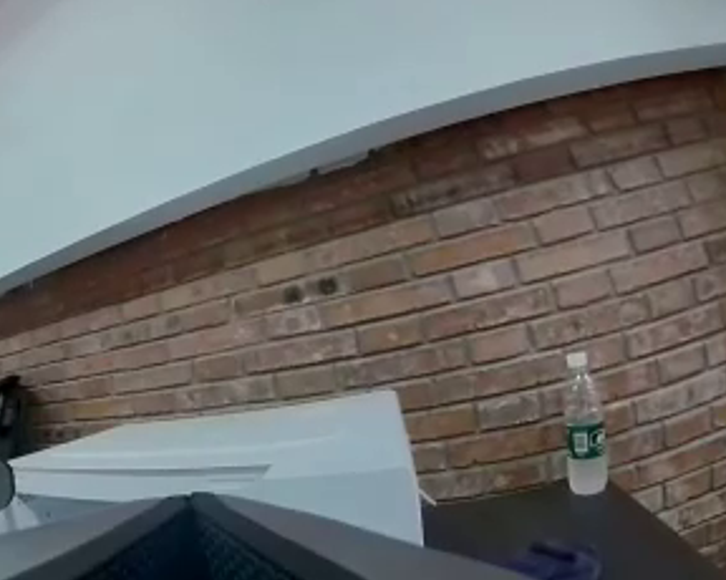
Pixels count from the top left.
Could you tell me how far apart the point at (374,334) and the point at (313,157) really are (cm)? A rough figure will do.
Roughly 35 centimeters in a straight line.
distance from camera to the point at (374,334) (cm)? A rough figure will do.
About 75 centimeters from the camera.
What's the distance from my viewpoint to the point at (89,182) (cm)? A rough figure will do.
Looks like 69 centimeters.
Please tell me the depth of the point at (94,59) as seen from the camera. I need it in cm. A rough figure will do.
74 centimeters from the camera.
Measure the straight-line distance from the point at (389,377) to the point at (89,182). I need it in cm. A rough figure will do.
About 77 centimeters apart.
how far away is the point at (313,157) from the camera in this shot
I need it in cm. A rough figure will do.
The depth is 71 centimeters.
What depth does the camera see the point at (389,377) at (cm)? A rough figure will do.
Estimated at 74 centimeters.
